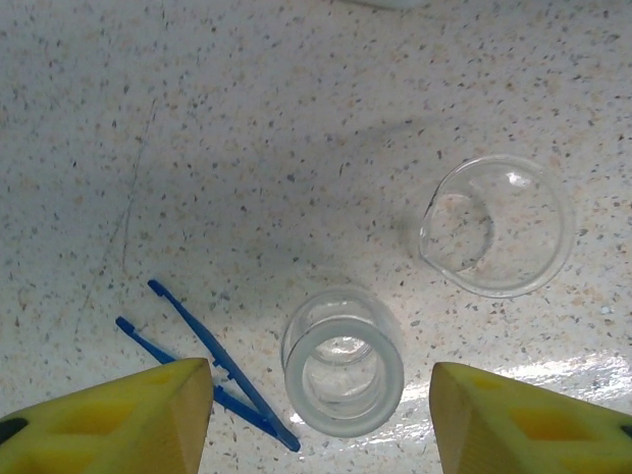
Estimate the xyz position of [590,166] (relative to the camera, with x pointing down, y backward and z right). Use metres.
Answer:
(-0.034, -0.188, 0.131)

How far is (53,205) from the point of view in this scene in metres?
0.201

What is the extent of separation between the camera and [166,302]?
0.197 m

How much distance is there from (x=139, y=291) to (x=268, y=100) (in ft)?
0.378

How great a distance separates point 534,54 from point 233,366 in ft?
0.691

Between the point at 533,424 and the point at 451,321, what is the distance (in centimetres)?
12.2

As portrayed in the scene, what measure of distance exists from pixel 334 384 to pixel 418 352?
0.142 feet

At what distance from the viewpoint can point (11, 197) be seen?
0.664 feet

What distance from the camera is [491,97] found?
0.191m

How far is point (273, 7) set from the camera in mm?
198

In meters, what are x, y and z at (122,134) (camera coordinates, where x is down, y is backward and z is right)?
(-0.052, -0.200, -0.098)

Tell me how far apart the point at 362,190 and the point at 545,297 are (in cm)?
10.1

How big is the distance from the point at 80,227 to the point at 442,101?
7.57 inches

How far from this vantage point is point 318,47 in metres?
0.196

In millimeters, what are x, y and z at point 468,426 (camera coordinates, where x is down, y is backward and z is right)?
(34, -71, 28)

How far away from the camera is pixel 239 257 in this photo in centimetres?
19.6

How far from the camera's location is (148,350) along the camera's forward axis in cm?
19.0

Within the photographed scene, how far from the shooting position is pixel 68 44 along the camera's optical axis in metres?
0.202
